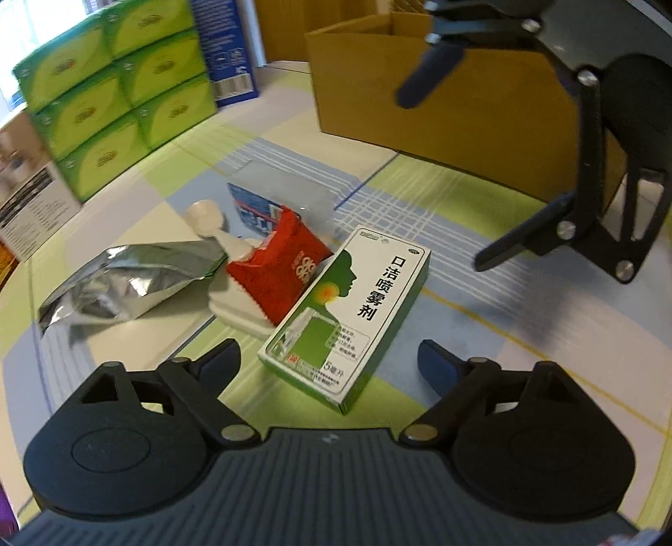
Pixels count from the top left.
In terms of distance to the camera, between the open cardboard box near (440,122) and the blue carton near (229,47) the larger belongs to the blue carton.
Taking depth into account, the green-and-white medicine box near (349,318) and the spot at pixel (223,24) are 47.9 centimetres apart.
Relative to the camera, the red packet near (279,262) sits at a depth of 17.2 centimetres.
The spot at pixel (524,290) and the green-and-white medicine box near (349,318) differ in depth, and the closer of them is the green-and-white medicine box near (349,318).
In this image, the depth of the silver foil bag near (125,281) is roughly 18.8 centimetres.
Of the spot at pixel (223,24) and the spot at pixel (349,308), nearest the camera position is the spot at pixel (349,308).
